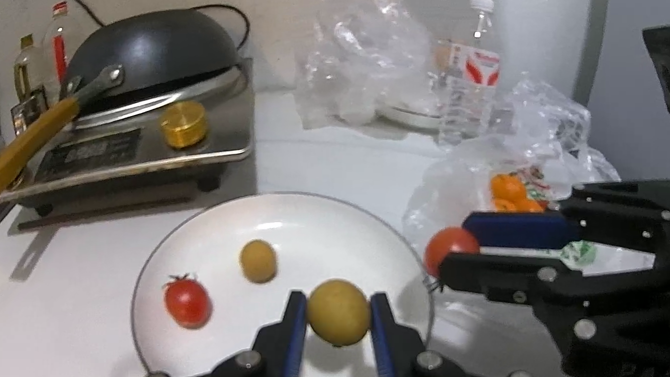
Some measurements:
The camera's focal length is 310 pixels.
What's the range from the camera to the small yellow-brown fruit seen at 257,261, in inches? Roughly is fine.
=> Roughly 7 in
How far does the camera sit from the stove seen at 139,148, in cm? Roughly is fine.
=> Roughly 22 cm
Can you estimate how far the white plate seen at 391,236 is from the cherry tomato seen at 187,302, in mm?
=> Roughly 138 mm
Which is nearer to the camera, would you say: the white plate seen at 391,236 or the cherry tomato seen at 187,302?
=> The cherry tomato
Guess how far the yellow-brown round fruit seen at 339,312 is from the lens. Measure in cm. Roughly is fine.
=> Roughly 11 cm
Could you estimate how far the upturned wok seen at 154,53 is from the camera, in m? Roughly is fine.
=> Roughly 0.28 m
